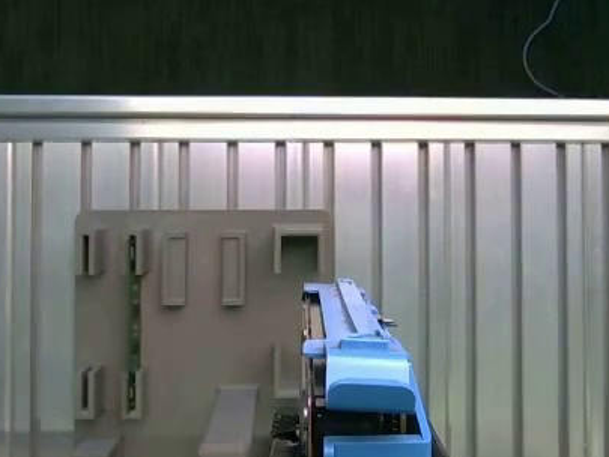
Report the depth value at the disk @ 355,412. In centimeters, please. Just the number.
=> 11.9
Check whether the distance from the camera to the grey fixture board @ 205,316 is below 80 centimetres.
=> Yep.
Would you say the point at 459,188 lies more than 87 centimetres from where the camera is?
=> Nope.
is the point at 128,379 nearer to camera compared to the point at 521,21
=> Yep.
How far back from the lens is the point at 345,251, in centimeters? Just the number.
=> 49.5
